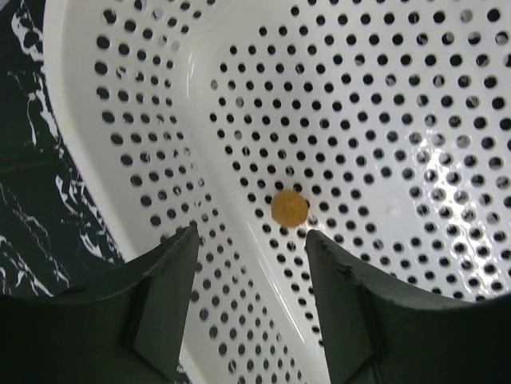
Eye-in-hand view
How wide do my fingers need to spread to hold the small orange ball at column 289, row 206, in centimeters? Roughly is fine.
2
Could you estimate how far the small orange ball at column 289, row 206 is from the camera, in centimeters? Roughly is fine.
19
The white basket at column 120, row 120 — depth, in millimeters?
164
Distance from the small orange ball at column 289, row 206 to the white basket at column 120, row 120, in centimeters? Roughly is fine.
10
